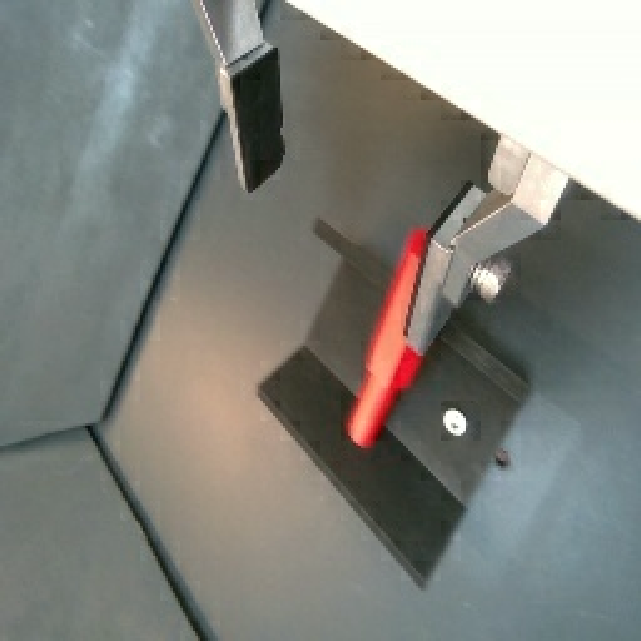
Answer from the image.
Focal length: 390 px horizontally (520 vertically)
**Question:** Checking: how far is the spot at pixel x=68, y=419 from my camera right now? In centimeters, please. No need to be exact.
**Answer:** Roughly 34 centimeters from the viewpoint.

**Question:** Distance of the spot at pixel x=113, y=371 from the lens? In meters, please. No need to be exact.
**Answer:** It's 0.34 meters away.

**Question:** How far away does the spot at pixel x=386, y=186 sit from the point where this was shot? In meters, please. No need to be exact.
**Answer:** The depth is 0.25 meters.

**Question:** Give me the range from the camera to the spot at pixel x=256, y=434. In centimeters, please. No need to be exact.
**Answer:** The camera is 28 centimeters from the spot at pixel x=256, y=434.

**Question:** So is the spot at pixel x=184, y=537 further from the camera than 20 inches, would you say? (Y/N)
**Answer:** N

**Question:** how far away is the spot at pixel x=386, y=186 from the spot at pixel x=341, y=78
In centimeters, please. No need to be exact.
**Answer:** Straight line: 7 centimeters.

